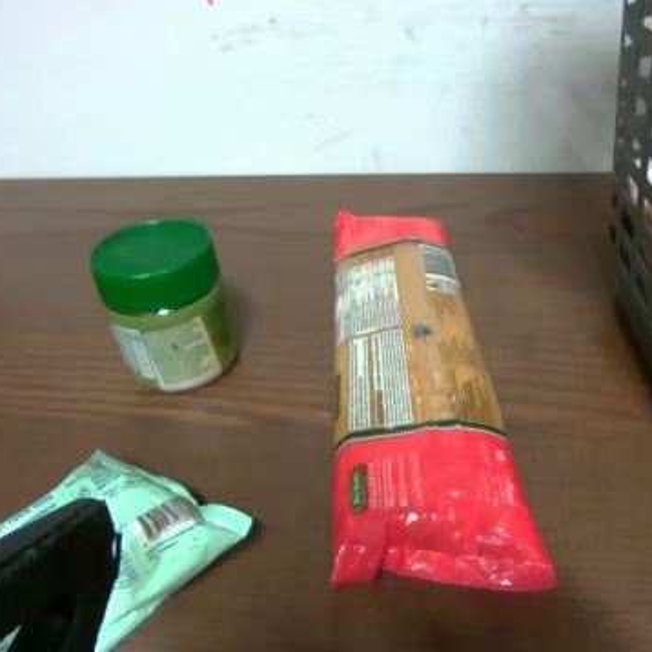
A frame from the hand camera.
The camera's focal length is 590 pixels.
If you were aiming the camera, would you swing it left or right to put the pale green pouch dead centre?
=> Left
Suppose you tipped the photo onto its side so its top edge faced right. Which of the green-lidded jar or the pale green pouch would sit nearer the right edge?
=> The green-lidded jar
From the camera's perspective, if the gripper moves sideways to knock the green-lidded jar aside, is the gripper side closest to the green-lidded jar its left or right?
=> Left
